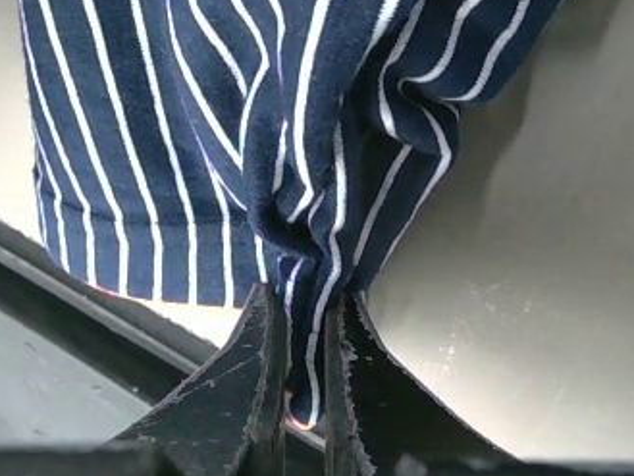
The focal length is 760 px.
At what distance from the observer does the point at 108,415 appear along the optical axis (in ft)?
0.804

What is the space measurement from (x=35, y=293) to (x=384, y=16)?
7.49 inches

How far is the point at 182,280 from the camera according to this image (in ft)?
0.496

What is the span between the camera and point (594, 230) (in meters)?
0.120

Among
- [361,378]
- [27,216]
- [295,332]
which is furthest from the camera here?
[27,216]

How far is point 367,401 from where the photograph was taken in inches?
3.54

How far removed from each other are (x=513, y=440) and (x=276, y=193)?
0.241ft

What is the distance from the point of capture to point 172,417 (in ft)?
0.280

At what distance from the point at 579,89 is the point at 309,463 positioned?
66mm

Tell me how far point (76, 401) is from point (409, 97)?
18.2 cm

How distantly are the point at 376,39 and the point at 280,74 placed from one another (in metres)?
0.017

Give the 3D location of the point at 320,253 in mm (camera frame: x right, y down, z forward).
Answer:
(1, 3, 129)

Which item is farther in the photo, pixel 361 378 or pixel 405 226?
pixel 405 226

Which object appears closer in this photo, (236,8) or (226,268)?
(236,8)

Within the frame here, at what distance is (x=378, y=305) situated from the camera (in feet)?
0.510

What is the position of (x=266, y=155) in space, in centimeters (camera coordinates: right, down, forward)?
(-0.8, -1.4, 12.4)

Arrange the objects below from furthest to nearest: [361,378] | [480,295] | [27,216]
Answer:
[27,216], [480,295], [361,378]

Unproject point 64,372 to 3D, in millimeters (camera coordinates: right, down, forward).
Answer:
(-82, 43, 248)

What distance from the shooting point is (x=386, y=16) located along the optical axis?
100mm

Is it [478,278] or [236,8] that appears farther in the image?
[478,278]

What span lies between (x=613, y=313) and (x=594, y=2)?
5.3 cm

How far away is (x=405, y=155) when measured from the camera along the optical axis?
0.121 metres

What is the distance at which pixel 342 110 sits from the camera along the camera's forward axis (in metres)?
0.111
